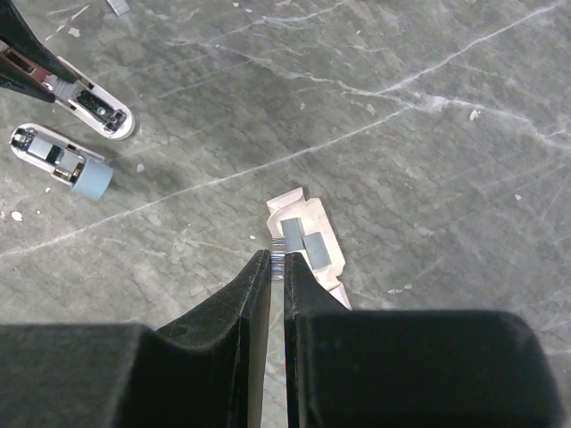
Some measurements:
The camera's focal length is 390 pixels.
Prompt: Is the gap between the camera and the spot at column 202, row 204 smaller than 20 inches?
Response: Yes.

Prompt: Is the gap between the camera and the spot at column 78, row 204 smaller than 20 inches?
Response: Yes.

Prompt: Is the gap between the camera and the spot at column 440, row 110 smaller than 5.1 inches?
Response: No.

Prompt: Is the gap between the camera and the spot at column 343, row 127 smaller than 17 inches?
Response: Yes.

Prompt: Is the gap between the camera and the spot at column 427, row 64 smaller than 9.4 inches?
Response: No.

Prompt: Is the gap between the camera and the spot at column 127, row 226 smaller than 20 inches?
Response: Yes.

